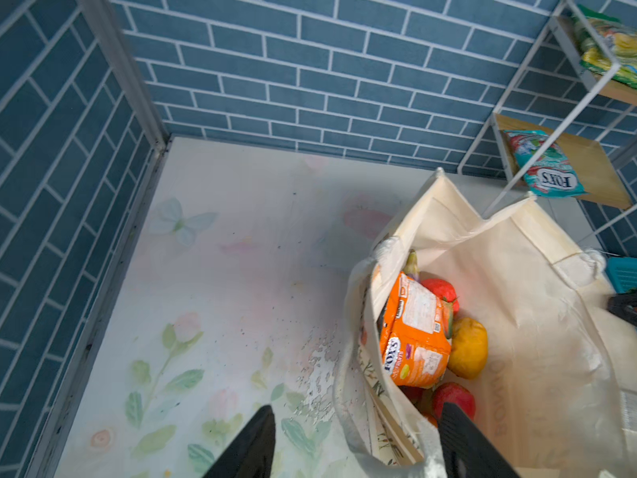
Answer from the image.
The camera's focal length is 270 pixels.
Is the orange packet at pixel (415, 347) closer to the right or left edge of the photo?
right
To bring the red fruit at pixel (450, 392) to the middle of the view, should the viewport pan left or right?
right
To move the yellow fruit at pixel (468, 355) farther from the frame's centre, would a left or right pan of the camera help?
left
